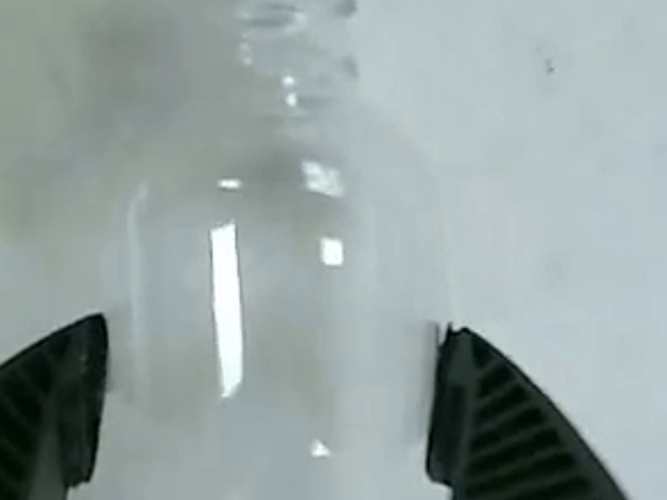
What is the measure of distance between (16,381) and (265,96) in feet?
0.159

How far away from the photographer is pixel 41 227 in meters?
0.136

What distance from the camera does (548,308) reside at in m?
0.150

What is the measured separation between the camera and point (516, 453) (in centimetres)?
11.0

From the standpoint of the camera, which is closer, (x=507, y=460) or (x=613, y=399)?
(x=507, y=460)

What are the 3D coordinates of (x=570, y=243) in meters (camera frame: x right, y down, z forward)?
(0.033, -0.001, 0.147)

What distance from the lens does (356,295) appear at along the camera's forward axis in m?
0.143

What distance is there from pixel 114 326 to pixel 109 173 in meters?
0.022

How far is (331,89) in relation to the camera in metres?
0.135

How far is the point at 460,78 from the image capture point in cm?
13.7

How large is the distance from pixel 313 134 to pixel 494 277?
0.033m

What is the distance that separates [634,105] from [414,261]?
0.035 meters

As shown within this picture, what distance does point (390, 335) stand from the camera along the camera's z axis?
0.480 ft

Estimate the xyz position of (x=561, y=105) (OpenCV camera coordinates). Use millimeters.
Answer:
(30, -19, 140)

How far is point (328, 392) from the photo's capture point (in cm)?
14.8

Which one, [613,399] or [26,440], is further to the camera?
[613,399]

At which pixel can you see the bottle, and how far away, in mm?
(283, 320), 143 mm
